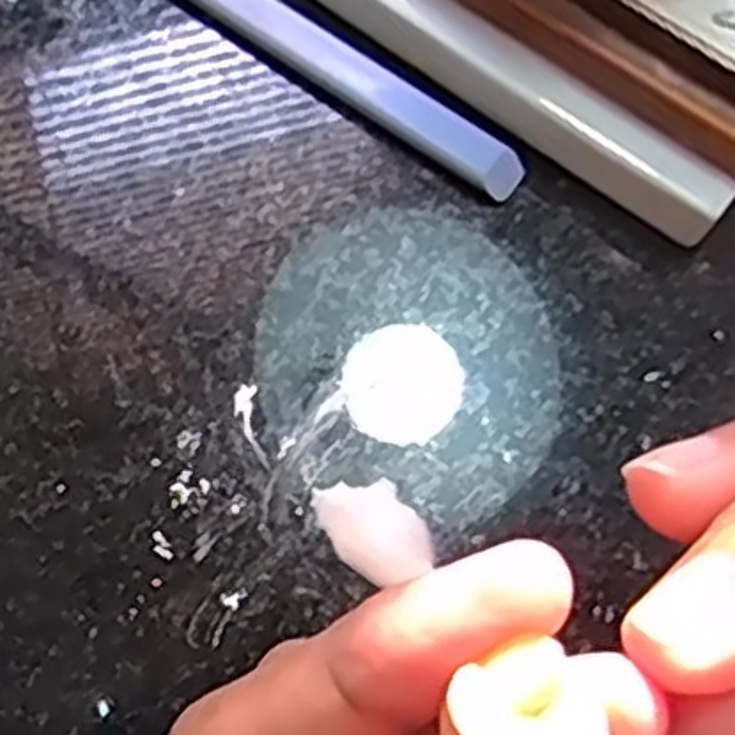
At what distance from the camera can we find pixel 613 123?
204 millimetres

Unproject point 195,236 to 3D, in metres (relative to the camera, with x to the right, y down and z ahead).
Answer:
(-0.031, -0.023, 0.195)

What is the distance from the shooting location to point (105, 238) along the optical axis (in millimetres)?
192

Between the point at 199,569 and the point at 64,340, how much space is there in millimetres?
46

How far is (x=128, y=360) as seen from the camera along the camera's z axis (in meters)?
0.184

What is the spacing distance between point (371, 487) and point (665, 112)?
0.081 meters

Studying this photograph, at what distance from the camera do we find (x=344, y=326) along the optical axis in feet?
0.634

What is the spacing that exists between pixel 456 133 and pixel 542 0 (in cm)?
2.5

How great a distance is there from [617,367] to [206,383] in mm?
71

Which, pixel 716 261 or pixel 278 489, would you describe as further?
pixel 716 261

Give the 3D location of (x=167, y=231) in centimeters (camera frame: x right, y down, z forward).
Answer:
(-3.6, -2.4, 19.4)

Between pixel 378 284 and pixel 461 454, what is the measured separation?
0.034 meters

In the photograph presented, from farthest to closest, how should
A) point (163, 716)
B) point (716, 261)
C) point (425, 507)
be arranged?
1. point (716, 261)
2. point (425, 507)
3. point (163, 716)

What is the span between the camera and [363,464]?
7.23 inches

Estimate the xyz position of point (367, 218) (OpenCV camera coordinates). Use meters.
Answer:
(-0.001, -0.026, 0.201)

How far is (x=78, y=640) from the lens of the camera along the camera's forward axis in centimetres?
16.5

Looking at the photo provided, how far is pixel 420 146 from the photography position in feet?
0.675

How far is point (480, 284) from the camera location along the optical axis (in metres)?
0.200

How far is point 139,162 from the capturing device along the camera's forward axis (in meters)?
0.199

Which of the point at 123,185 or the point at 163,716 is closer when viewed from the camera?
the point at 163,716

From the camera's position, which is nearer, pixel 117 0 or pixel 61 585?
pixel 61 585

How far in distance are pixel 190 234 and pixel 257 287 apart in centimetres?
1.6

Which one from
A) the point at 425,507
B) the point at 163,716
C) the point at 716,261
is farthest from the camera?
the point at 716,261
